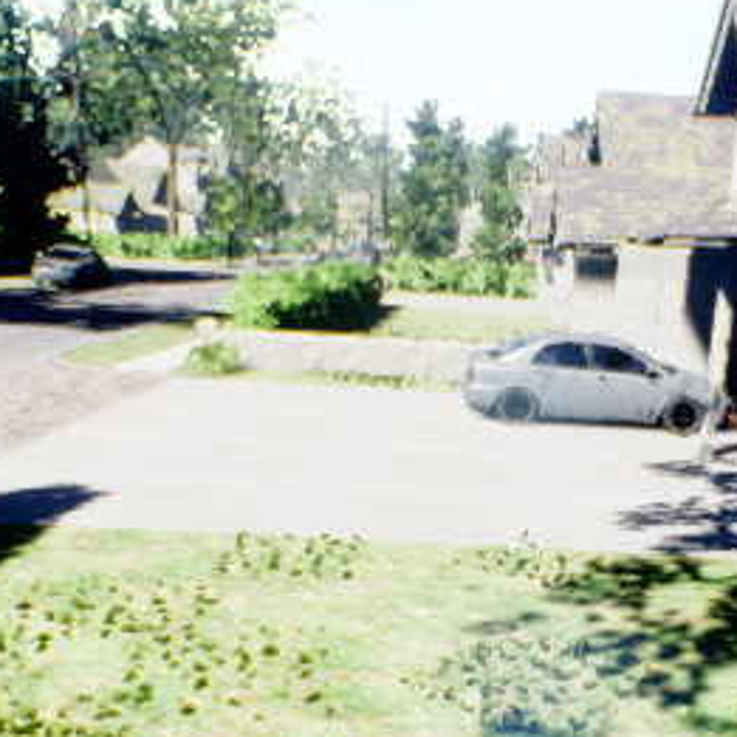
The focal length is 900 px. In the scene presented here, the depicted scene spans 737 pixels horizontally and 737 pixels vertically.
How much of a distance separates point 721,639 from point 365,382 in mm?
13639

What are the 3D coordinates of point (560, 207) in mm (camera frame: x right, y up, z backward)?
(5651, 4476, -26507)

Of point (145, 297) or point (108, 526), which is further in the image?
point (145, 297)

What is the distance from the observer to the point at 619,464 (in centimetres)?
1344

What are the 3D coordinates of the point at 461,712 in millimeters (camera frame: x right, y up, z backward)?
(653, -2433, -6061)

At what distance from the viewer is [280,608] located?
7.97m

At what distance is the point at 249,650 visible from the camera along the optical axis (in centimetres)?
713

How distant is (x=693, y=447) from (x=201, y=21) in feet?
222

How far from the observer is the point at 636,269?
83.1 feet

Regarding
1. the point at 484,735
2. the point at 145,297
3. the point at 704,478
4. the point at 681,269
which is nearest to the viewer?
the point at 484,735

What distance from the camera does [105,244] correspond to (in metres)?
72.6

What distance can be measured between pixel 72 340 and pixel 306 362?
7463 mm

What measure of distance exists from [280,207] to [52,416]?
7181cm

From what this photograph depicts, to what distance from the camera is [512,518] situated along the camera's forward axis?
10628 mm

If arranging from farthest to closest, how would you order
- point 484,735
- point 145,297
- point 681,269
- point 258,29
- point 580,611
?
point 258,29 > point 145,297 > point 681,269 > point 580,611 > point 484,735

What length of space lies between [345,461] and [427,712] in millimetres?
7300

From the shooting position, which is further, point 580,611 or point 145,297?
point 145,297

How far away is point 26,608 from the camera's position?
7.98 meters

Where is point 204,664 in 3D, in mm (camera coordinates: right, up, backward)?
(-1187, -2221, -6732)

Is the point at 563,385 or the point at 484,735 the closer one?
the point at 484,735

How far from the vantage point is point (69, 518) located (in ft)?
34.4

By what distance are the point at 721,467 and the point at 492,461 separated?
3620 mm

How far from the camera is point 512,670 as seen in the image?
665 centimetres
